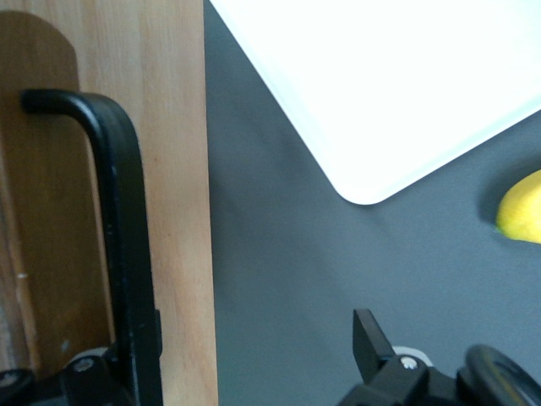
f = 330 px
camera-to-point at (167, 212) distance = 17.2 centimeters
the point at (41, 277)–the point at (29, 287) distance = 0.5 centimeters
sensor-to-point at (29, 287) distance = 10.6 centimeters
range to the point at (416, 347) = 35.2 centimeters
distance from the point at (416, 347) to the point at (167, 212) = 31.6 centimeters
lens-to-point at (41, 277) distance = 11.0 centimeters
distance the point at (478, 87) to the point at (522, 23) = 5.4 centimeters
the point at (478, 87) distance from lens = 27.9 centimeters
